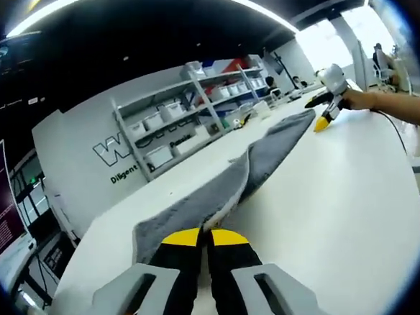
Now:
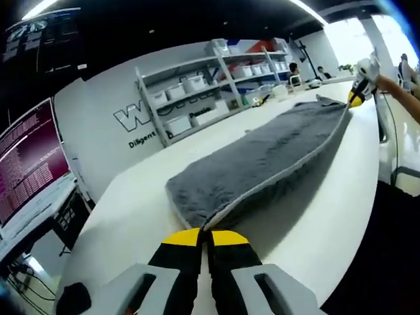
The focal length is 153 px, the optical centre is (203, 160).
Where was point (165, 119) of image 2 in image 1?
[145, 151]
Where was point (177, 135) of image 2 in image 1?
[159, 167]
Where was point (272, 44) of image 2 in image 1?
[247, 61]
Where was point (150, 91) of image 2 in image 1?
[127, 123]
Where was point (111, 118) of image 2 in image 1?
[91, 152]
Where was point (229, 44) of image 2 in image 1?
[203, 66]
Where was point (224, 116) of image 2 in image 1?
[205, 143]
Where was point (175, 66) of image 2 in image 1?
[151, 94]
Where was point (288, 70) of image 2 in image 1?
[265, 85]
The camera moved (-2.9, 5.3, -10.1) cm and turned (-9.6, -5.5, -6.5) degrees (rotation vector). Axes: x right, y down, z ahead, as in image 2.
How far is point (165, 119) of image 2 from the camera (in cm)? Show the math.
Same point in image 1: (145, 151)
Lens distortion: small
Corrected for the turn = (145, 151) rotated by (9.6, 5.5, 6.5) degrees = (163, 120)
Shift in x = 163 − 165 = -2 px, too small to triangulate
Estimated depth ≈ 273.2 cm
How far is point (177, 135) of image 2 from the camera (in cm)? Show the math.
Same point in image 1: (159, 167)
Lens distortion: small
Corrected for the turn = (159, 167) rotated by (9.6, 5.5, 6.5) degrees = (175, 137)
Shift in x = 175 − 177 = -2 px, too small to triangulate
Estimated depth ≈ 247.4 cm
